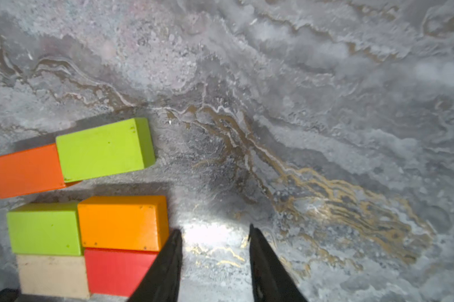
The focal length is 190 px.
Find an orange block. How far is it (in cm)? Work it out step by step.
Pixel: (125, 223)
Edges: (79, 224), (168, 223)
Apparent span = √((168 − 79)² + (224 − 223)²) = 89 px
True span ≈ 6.0 cm
Depth = focal length × true span ÷ apparent span = 190 × 6.0 ÷ 89 = 12.8 cm
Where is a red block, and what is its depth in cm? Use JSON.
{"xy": [116, 268], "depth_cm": 12.5}
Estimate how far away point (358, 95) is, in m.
0.106
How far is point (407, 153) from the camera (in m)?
0.104
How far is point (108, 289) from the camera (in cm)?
12.8
